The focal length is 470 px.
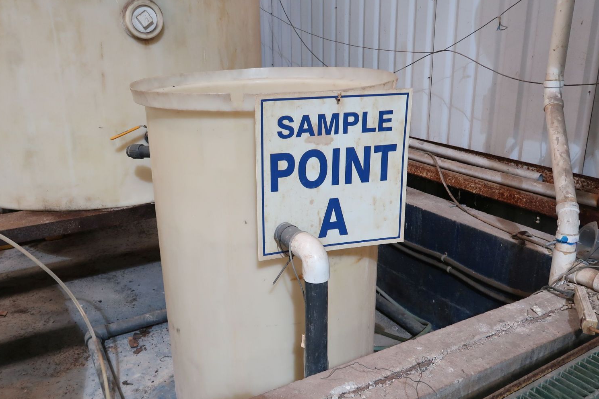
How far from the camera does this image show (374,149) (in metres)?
1.26

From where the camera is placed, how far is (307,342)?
123cm

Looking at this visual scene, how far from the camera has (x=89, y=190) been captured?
7.33 ft

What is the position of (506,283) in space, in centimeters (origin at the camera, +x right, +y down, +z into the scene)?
(98, 40, 228)

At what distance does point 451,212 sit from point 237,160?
1751 mm

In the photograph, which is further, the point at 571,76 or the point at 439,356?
the point at 571,76

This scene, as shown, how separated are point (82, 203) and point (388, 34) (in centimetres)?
250

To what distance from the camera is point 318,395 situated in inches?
44.1

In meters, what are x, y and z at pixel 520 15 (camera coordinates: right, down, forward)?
(1.19, -0.99, 2.66)

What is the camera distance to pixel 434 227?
264cm

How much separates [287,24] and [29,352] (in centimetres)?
400

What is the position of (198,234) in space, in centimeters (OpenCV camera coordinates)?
(-28, 10, 129)

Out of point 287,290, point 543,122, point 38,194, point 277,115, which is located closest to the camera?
point 277,115

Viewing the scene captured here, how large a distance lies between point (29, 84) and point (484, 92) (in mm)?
2459

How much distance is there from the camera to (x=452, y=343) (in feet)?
4.36

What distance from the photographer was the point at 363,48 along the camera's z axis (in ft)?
12.7

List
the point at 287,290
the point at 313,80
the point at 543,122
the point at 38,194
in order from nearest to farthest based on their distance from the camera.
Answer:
the point at 287,290, the point at 313,80, the point at 38,194, the point at 543,122

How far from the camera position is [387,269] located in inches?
118

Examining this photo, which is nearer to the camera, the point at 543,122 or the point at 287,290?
the point at 287,290

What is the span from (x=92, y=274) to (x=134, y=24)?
1823 mm

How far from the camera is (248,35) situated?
2.46m

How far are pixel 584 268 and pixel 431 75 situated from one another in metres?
1.93
